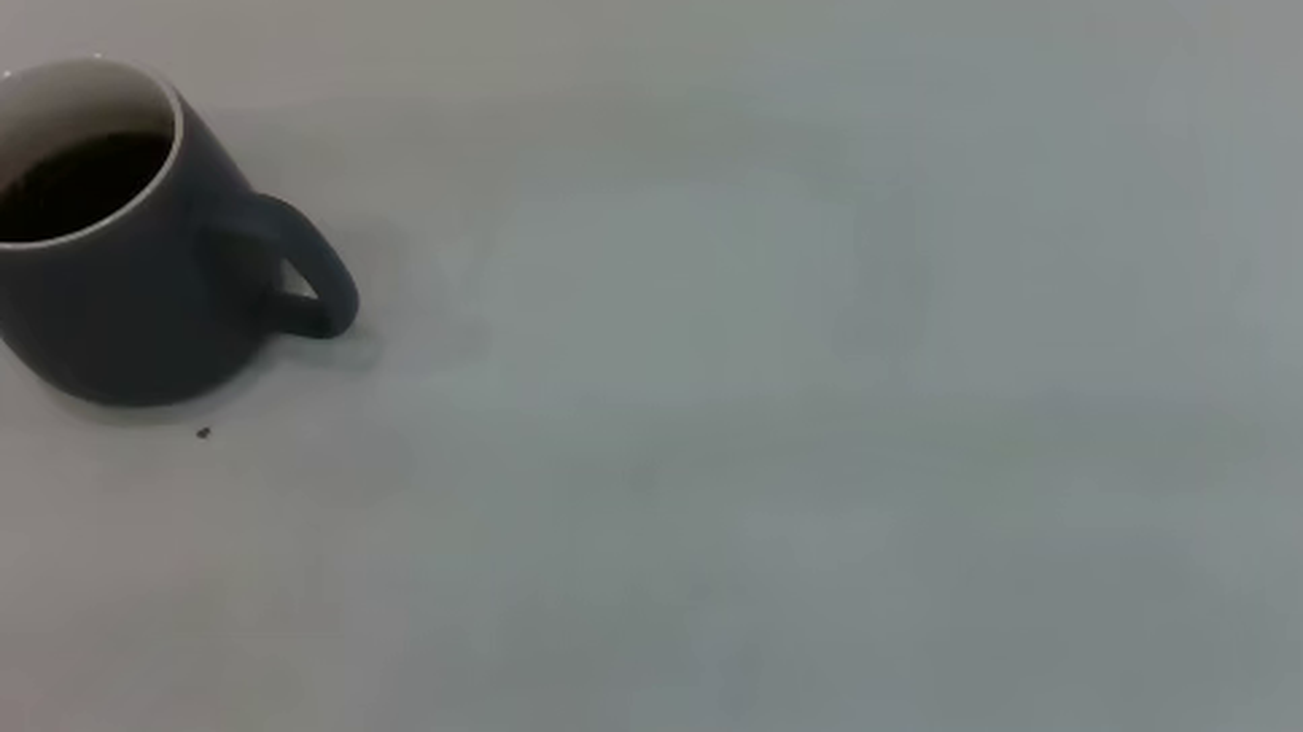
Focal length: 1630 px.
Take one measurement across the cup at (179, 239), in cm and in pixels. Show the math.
Actual span ≈ 10.5 cm
Opposite edges: (179, 95), (179, 399)
Span in pixels = 399 - 95 = 304 px
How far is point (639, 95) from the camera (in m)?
0.638
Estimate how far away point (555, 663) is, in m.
0.517
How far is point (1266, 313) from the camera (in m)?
0.581
